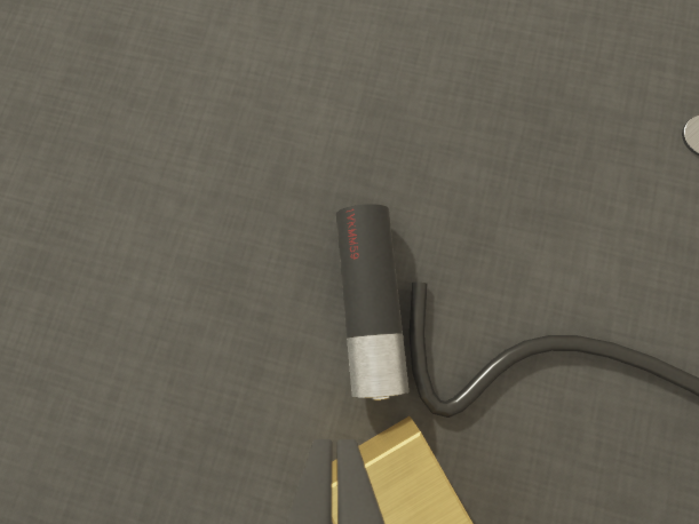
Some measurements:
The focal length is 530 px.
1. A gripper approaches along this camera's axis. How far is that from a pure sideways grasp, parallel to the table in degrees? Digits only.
80
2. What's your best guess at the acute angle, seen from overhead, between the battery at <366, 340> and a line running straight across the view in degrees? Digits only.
85
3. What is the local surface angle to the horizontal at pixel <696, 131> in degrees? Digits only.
0
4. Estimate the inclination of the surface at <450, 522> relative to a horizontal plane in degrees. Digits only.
0
